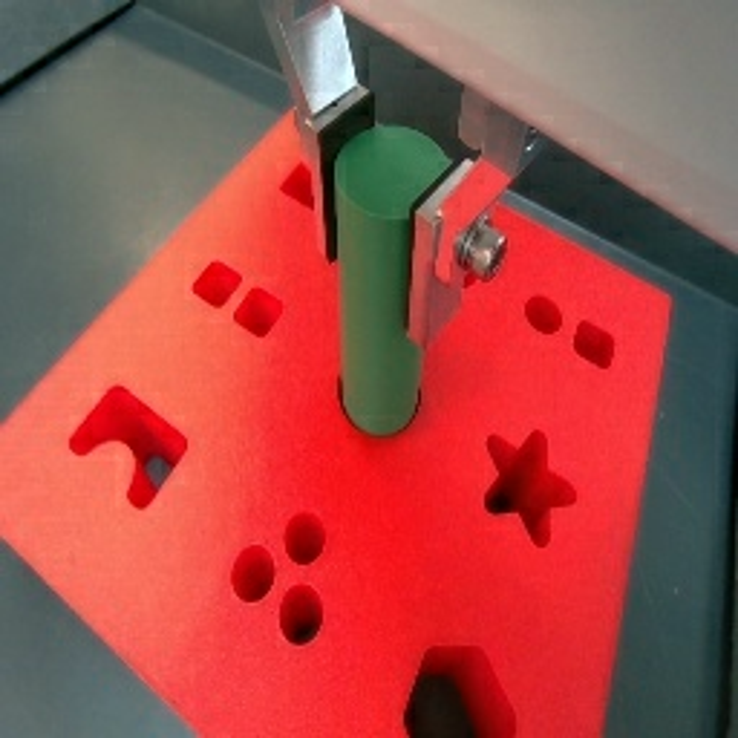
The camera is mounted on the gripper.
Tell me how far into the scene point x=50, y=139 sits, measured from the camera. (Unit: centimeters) 33.0 centimeters
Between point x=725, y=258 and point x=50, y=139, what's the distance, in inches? 18.6 inches
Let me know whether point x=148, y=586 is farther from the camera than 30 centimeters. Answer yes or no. no
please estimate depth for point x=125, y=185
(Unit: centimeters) 31.4 centimeters
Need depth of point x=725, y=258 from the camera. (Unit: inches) 11.2 inches
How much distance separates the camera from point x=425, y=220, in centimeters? 11.0 centimeters
